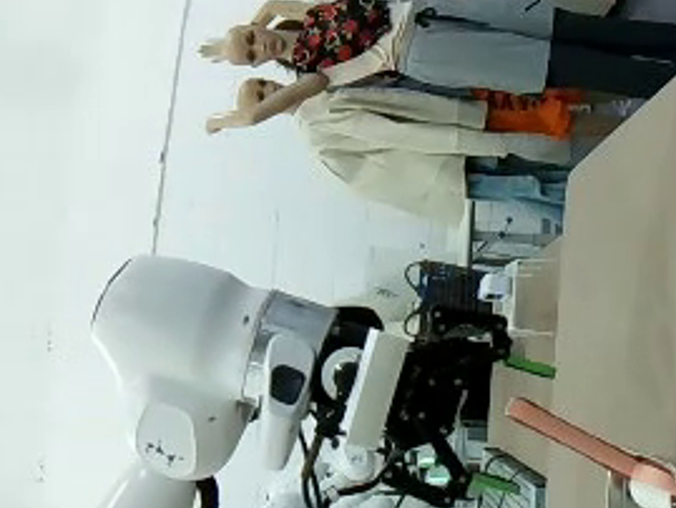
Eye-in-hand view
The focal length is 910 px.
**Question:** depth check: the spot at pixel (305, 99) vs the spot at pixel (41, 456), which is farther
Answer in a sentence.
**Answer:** My answer is the spot at pixel (41, 456).

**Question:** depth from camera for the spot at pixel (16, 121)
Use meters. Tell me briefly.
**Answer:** Maybe 4.26 m.

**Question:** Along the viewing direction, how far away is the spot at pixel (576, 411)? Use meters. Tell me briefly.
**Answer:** 1.09 m or so.

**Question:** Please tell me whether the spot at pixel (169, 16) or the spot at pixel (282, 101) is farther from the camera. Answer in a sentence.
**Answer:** The spot at pixel (169, 16) sits farther back.

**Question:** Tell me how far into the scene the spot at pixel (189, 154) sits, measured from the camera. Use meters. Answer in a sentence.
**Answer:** I'd estimate 4.24 m.

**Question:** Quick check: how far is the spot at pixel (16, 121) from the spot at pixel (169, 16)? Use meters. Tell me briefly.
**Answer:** Roughly 0.91 m in a straight line.

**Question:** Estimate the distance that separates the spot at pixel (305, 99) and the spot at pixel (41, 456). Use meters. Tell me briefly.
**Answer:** About 2.03 m.

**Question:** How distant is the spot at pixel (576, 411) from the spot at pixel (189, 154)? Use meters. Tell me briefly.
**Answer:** ~3.37 m

